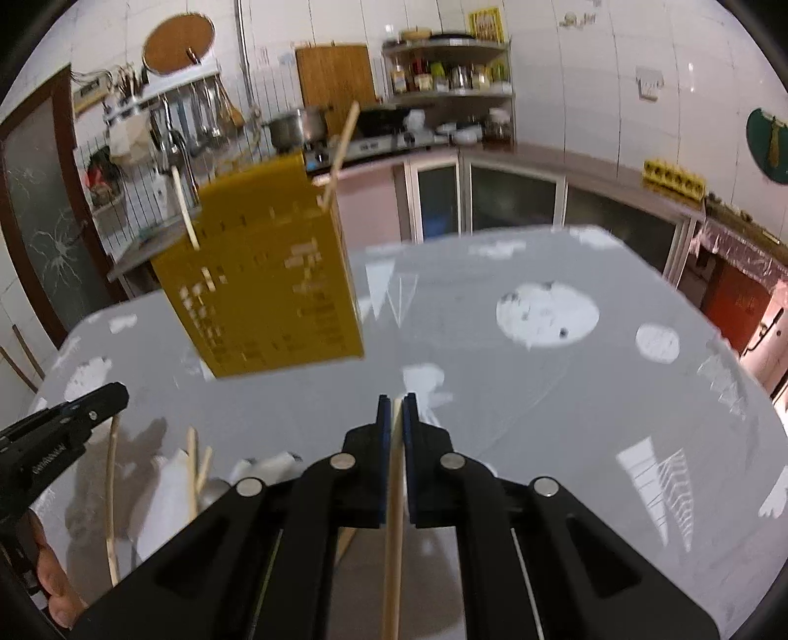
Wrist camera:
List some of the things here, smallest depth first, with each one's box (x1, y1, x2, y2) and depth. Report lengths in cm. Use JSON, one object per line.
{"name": "yellow box", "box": [153, 153, 363, 377], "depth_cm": 21.1}
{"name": "metal cooking pot", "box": [265, 107, 329, 152], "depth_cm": 98.8}
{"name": "wooden cutting board", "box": [296, 45, 376, 136], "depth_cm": 122.5}
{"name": "glass jar", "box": [472, 65, 491, 91], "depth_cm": 126.0}
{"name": "glass jar", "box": [411, 59, 433, 91], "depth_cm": 132.6}
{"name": "glass jar", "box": [391, 61, 408, 94], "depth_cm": 135.1}
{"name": "glass jar", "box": [483, 108, 512, 142], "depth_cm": 144.1}

